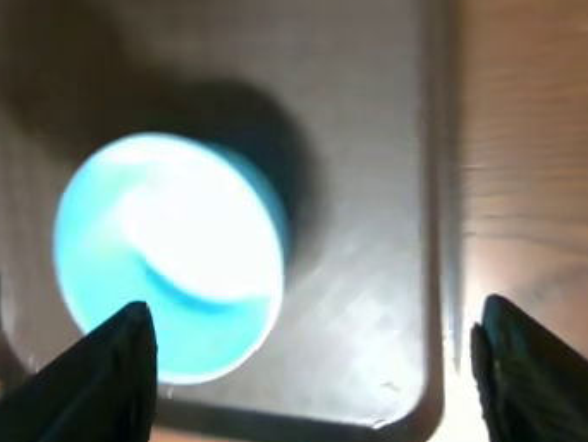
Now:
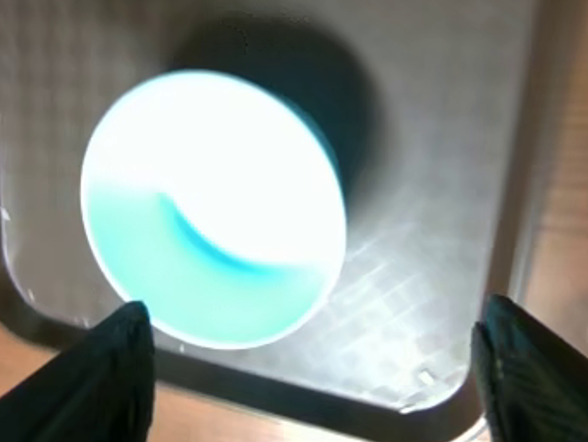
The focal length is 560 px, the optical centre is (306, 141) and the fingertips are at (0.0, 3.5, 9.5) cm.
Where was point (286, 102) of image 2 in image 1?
[223, 151]
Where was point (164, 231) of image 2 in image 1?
[134, 280]
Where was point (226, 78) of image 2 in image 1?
[165, 138]
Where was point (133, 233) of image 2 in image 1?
[104, 283]
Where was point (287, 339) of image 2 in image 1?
[256, 367]
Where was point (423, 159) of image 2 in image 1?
[351, 184]
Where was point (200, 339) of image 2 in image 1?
[179, 375]
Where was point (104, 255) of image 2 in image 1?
[78, 306]
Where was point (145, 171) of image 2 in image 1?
[112, 227]
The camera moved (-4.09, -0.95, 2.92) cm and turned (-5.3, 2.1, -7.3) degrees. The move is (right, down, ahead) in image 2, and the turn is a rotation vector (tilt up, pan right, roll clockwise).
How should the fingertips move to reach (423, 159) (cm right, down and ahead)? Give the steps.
Match in image 1: (351, 184)
Lens distortion: small
With the camera's turn undone = (351, 184) rotated by (5.3, -2.1, 7.3) degrees = (328, 136)
Shift in x = 328 − 423 = -95 px
Pixels from centre = 328 − 306 = 22 px
Depth = (focal length × move right − pixels from centre × move ahead) ÷ shift = (560 × (-4.09) − 22 × 2.92) ÷ (-95) = (-2290.4 − 64.24) ÷ (-95) = -2354.64 ÷ (-95) = 24.8 cm
Right of the camera = (x − centre x) × depth ÷ focal length = (423 − 306) × 24.8 ÷ 560 = 5.2 cm
Down from the camera = (y − centre y) × depth ÷ focal length = (159 − 141) × 24.8 ÷ 560 = 0.8 cm
From the fingertips = (right, down, depth) − fingertips = (5.2, 0.8, 24.8) − (0.0, 3.5, 9.5) = (5.2, -2.7, 15.3) cm
If I closed now, would that point be between the fingertips? no
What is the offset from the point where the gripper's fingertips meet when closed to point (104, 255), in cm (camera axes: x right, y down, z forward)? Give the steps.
Match in image 1: (78, 306)
Lens distortion: small
With the camera's turn undone = (78, 306) rotated by (5.3, -2.1, 7.3) degrees = (43, 222)
Shift in x = 43 − 104 = -61 px
Pixels from centre = 43 − 306 = -263 px
Depth = (focal length × move right − pixels from centre × move ahead) ÷ shift = (560 × (-4.09) − (-263) × 2.92) ÷ (-61) = (-2290.4 − (-767.96)) ÷ (-61) = -1522.44 ÷ (-61) = 25.0 cm
Right of the camera = (x − centre x) × depth ÷ focal length = (104 − 306) × 25.0 ÷ 560 = -9.0 cm
Down from the camera = (y − centre y) × depth ÷ focal length = (255 − 141) × 25.0 ÷ 560 = 5.1 cm
From the fingertips = (right, down, depth) − fingertips = (-9.0, 5.1, 25.0) − (0.0, 3.5, 9.5) = (-9.0, 1.6, 15.5) cm
If I closed now, would that point be between the fingertips? no
